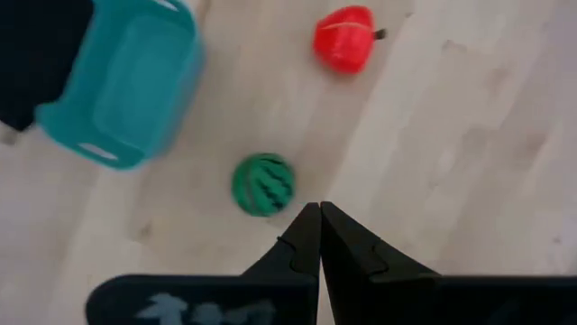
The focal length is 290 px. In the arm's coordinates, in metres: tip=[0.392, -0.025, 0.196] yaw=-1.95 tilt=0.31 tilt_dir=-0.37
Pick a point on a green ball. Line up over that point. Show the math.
Green ball: at (262, 183)
Where the gripper would land: (299, 171)
Gap right in the picture ≈ -0.034 m
Gap up in the picture ≈ -0.006 m
Picture right, in the arm's axes = (cos(yaw), sin(yaw)) = (cos(-1.95), sin(-1.95)) = (-0.370, -0.929)
Picture up, in the arm's axes = (-sin(yaw), cos(yaw)) = (0.929, -0.370)
Move = gap right * picture right + gap up * picture up = -0.034 * (-0.370, -0.929) + (-0.006) * (0.929, -0.370) = (0.007, 0.034) m
Target = tip + move = (0.392, -0.025) + (0.007, 0.034) = (0.399, 0.009) m
Distance to move = sqrt(0.007^2 + 0.034^2) = 0.035 m
Lined up to begin with (within 0.02 m)? 0.035 >= 0.02, so no
